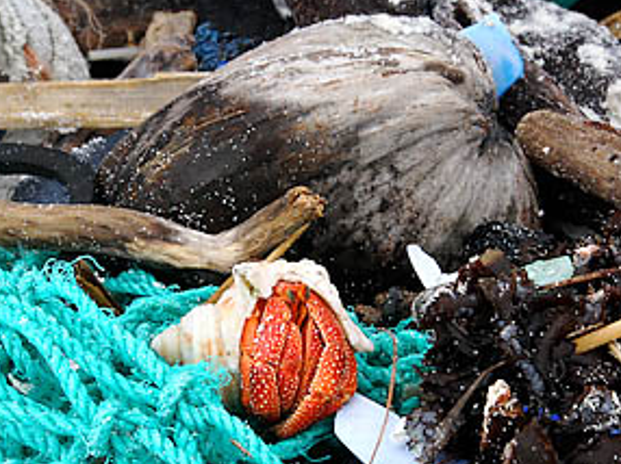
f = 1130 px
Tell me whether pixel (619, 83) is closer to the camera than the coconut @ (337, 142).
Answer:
no
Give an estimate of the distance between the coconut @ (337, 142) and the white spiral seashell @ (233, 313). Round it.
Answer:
~6 inches
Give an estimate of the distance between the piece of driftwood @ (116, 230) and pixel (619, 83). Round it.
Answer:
~17 inches
